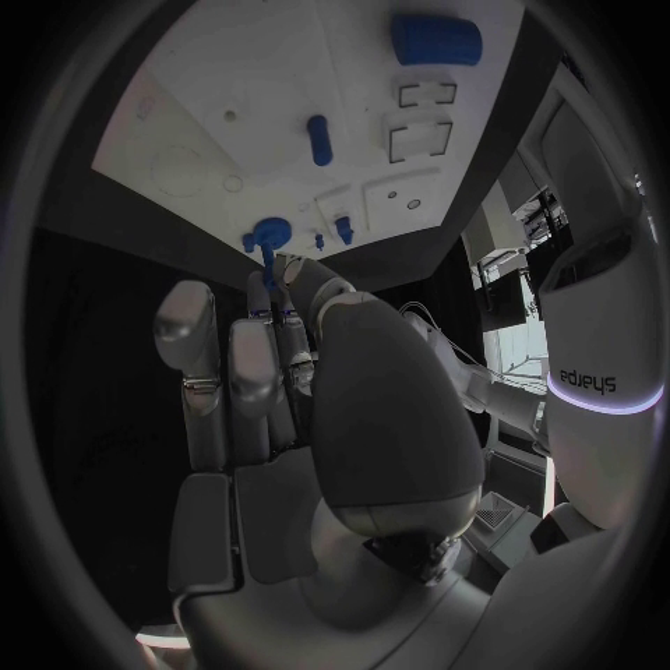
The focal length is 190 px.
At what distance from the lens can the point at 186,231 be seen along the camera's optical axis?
8.19 inches

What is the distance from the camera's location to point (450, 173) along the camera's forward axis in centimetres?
20.3

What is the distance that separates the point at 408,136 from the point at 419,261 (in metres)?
0.453

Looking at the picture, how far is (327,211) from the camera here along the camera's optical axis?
25.1cm

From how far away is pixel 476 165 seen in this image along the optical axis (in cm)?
18.3

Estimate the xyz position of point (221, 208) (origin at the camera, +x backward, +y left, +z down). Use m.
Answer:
(-0.195, 0.138, -0.126)

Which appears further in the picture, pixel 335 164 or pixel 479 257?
pixel 479 257

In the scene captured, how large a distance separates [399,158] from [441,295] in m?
1.491

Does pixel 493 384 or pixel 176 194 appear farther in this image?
pixel 493 384

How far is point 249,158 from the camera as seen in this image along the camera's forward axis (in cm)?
13.9

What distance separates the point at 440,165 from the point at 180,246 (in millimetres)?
393

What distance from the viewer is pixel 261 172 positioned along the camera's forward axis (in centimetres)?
16.0

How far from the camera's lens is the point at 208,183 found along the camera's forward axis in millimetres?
155

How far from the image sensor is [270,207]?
22.0cm

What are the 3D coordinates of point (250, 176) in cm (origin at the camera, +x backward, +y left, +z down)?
(-16.1, 8.4, -13.2)

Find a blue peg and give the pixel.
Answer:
(268, 257)

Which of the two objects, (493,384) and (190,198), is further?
(493,384)

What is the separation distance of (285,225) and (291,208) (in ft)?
0.088
